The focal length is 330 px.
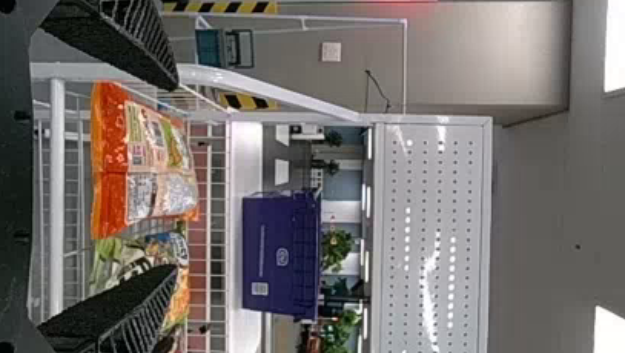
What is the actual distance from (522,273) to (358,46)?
2.146m

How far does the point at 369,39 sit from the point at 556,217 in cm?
171.9

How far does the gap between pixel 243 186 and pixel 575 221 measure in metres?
2.019

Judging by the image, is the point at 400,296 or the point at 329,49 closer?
the point at 400,296

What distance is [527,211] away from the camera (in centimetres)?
253.9

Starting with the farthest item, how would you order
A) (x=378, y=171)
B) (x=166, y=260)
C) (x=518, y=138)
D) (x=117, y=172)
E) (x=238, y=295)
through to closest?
(x=518, y=138), (x=238, y=295), (x=378, y=171), (x=166, y=260), (x=117, y=172)

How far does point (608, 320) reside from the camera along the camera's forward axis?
1764 mm

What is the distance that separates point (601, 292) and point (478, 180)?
1927 mm

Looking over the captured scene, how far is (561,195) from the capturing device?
2.157m

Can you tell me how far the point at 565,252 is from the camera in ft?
6.905

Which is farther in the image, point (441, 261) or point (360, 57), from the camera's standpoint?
point (360, 57)

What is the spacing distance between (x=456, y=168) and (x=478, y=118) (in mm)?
91

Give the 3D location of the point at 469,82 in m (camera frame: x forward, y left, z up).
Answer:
(2.136, -1.010, 0.610)

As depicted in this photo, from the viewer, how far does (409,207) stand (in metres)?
0.559

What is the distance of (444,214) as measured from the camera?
56.0 centimetres

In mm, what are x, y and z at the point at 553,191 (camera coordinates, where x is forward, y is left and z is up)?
(2237, -1635, -99)

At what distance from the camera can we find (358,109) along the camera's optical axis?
2.194 m

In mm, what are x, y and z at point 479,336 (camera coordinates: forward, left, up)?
(565, -286, -275)

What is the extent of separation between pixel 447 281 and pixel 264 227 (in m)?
0.964

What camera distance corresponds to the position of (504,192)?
2.886 metres

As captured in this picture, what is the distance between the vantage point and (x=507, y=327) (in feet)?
9.184

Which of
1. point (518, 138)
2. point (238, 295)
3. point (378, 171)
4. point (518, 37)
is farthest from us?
point (518, 138)

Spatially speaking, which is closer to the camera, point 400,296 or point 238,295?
point 400,296
